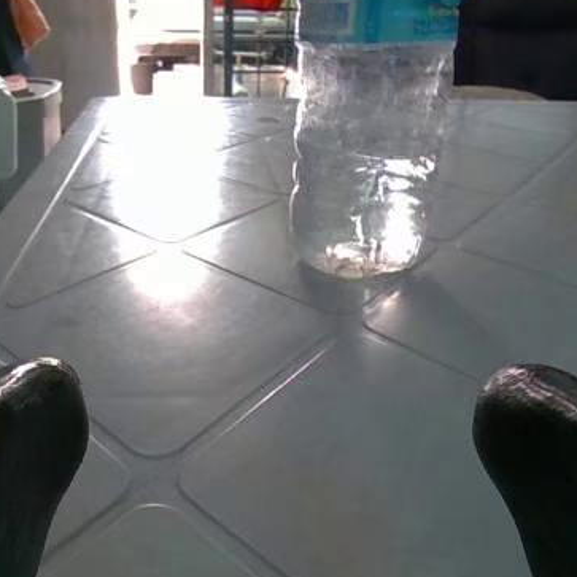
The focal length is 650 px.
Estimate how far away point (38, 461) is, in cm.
8.6
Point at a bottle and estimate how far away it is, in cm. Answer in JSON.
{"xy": [379, 37], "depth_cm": 24.7}
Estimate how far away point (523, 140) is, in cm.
56.4
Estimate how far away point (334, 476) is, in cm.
18.0
